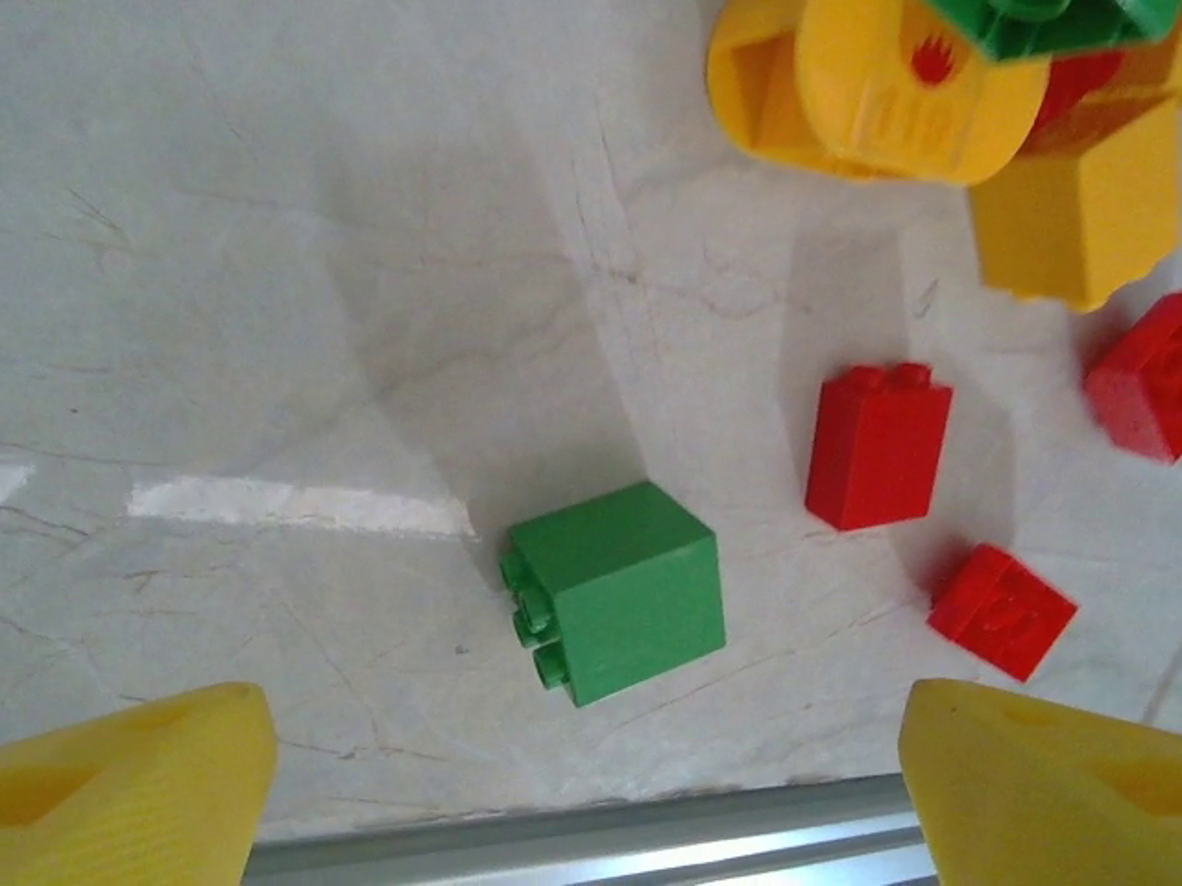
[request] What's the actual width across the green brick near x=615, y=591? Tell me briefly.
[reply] Just about 51 millimeters.
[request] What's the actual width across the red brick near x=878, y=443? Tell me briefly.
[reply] Just about 35 millimeters.
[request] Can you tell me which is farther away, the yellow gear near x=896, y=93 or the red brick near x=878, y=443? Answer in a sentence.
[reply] The red brick sits farther back.
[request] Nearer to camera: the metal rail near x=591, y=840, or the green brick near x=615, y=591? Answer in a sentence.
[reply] Pretty sure it's the green brick.
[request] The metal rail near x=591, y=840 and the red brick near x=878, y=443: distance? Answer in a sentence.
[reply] I get 144 millimeters.
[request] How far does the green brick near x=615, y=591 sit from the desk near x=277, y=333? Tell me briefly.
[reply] Around 85 millimeters, point to point.
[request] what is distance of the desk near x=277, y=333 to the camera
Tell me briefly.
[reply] Looks like 140 millimeters.
